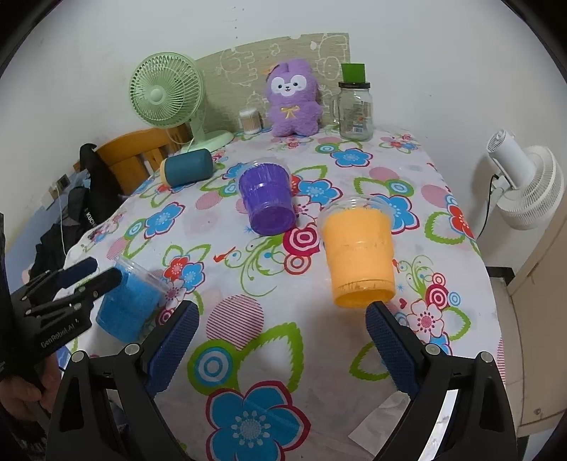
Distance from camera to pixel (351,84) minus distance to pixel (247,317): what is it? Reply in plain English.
The distance from the camera to pixel (351,84) minus the distance to pixel (247,317) comes out to 15.4 centimetres.

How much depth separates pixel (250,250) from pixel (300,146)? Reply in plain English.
Pixel (300,146) is farther from the camera than pixel (250,250) by 19.7 centimetres.

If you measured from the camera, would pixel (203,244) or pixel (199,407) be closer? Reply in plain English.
Of pixel (203,244) and pixel (199,407), the camera is closer to pixel (199,407).

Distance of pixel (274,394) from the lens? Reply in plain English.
From the viewpoint of this photo, pixel (274,394) is 14.5 centimetres away.

